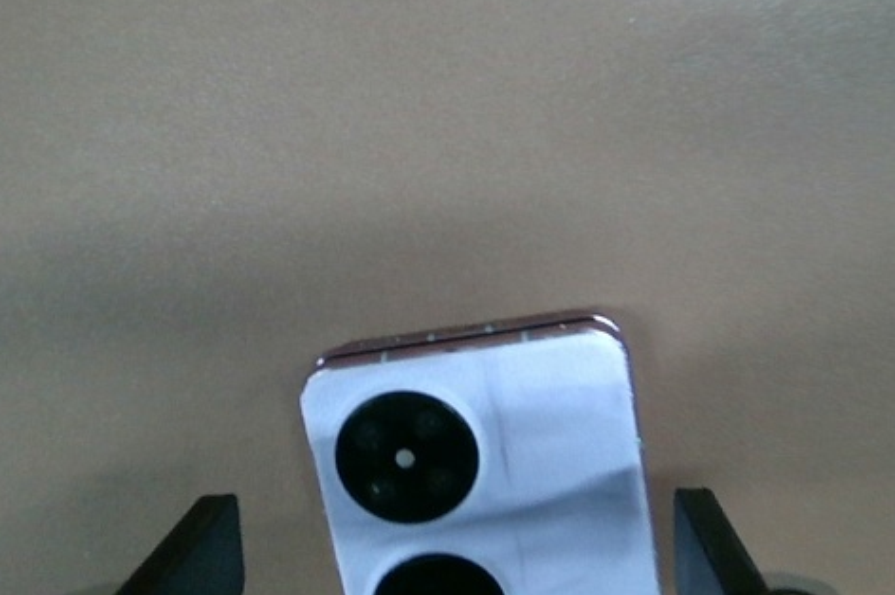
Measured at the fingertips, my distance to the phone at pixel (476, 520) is 5 millimetres.
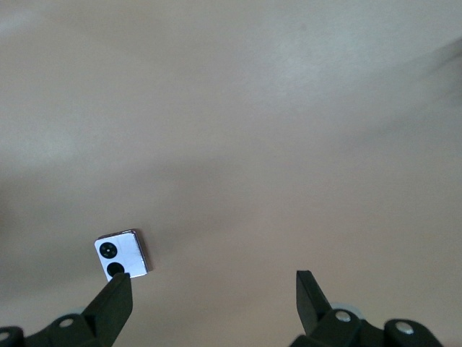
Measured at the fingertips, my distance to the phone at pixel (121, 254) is 383 millimetres.
